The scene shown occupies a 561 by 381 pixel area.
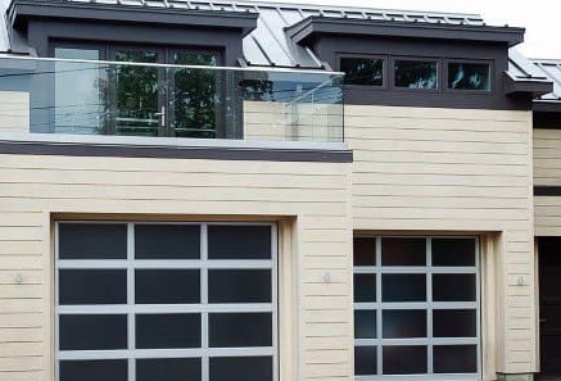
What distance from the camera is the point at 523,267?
19.6 meters

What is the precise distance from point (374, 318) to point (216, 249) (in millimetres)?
3856

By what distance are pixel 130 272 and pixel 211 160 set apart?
187 centimetres

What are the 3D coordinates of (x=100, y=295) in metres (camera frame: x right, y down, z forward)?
(-2.39, 1.40, 16.34)

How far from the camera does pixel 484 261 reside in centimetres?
1993

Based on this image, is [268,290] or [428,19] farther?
[428,19]

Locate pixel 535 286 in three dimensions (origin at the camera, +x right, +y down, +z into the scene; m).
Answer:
(4.43, 1.67, 21.05)

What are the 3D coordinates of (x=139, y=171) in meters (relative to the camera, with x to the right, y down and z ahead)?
(-1.83, -0.25, 15.94)

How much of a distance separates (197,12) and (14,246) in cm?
525

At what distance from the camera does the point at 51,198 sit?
51.4 ft

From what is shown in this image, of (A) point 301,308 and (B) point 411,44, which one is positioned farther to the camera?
(B) point 411,44

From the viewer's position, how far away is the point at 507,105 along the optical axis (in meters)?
19.9

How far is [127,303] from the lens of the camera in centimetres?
1641

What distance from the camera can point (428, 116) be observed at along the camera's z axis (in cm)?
1954

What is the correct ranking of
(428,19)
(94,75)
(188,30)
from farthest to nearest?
(428,19)
(188,30)
(94,75)

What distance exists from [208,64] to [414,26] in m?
3.36

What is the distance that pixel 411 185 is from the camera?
1933 cm

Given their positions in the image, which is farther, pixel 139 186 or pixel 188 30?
pixel 188 30

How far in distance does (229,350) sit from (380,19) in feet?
21.1

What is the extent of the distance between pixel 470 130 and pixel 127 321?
6640 mm

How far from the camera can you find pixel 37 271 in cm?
1554

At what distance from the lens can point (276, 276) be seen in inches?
669

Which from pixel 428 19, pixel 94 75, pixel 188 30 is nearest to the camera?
pixel 94 75
